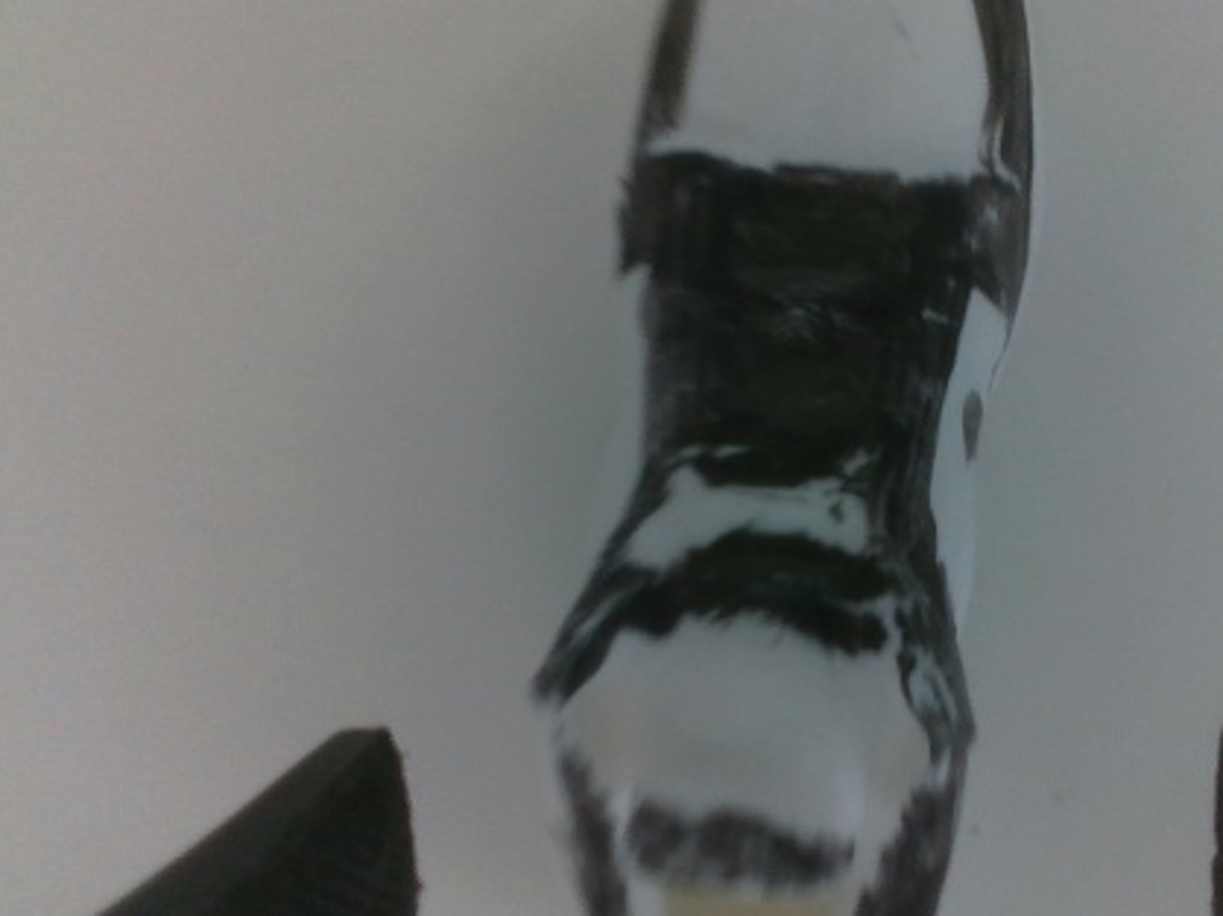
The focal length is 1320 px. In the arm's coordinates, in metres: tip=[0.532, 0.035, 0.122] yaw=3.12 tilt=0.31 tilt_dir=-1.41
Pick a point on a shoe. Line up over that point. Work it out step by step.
Shoe: at (794, 510)
Spot straight below the gripper: (828, 755)
Gap right in the picture: about -0.004 m
Gap up in the picture: about 0.026 m
Picture right, in the arm's axes = (cos(yaw), sin(yaw)) = (cos(3.12), sin(3.12)) = (-1.000, 0.022)
Picture up, in the arm's axes = (-sin(yaw), cos(yaw)) = (-0.022, -1.000)
Move = gap right * picture right + gap up * picture up = -0.004 * (-1.000, 0.022) + 0.026 * (-0.022, -1.000) = (0.003, -0.026) m
Goal = tip + move = (0.532, 0.035) + (0.003, -0.026) = (0.535, 0.009) m
Length of the move = sqrt(0.003^2 + (-0.026)^2) = 0.026 m
Lined up already (within 0.02 m)? 0.026 >= 0.02, so no
